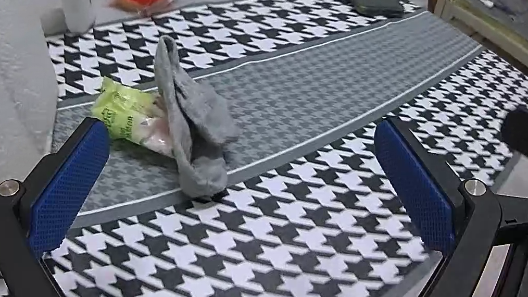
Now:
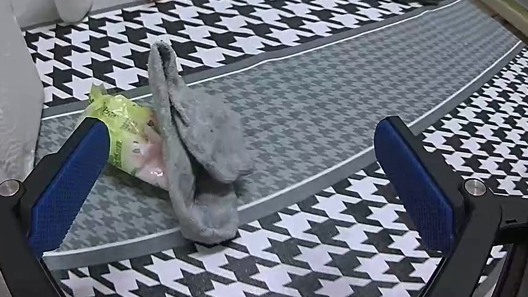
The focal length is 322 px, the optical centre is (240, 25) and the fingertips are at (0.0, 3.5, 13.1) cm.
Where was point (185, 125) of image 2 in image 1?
[184, 98]
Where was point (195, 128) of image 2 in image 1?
[192, 99]
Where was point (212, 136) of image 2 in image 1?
[205, 107]
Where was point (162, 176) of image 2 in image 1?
[165, 143]
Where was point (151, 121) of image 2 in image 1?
[156, 101]
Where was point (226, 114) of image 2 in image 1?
[215, 97]
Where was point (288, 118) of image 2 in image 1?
[266, 106]
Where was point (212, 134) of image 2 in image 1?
[205, 105]
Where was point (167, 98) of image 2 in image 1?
[171, 76]
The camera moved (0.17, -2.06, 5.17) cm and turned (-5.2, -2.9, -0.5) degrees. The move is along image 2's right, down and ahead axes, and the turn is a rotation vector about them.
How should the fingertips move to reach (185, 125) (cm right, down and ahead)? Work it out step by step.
Same point in image 1: (184, 98)
Lens distortion: small
Without the rotation = (184, 98) rotated by (5.2, 2.9, 0.5) degrees = (201, 67)
Parallax in y = 67 - 125 = -58 px
Pixels from centre = 67 - 25 = 42 px
Depth = (focal length * move down - pixels from centre * move ahead) / parallax = (322 * (-2.06) - 42 * 5.17) / (-58) = (-663.32 - 217.14) / (-58) = -880.46 / (-58) = 15.2 cm
Right of the camera ≈ -2.8 cm
Down from the camera ≈ 4.9 cm
From the fingertips = (right, down, depth) - fingertips = (-2.8, 4.9, 15.2) - (0.0, 3.5, 13.1) = (-2.8, 1.4, 2.1) cm
Between the fingers? no
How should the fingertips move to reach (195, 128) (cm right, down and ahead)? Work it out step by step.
Same point in image 1: (192, 99)
Lens distortion: small
Without the rotation = (192, 99) rotated by (5.2, 2.9, 0.5) degrees = (209, 68)
Parallax in y = 68 - 128 = -60 px
Pixels from centre = 68 - 25 = 43 px
Depth = (focal length * move down - pixels from centre * move ahead) / parallax = (322 * (-2.06) - 43 * 5.17) / (-60) = (-663.32 - 222.31) / (-60) = -885.63 / (-60) = 14.8 cm
Right of the camera ≈ -2.2 cm
Down from the camera ≈ 5.0 cm
From the fingertips = (right, down, depth) - fingertips = (-2.2, 5.0, 14.8) - (0.0, 3.5, 13.1) = (-2.2, 1.5, 1.7) cm
Between the fingers? no
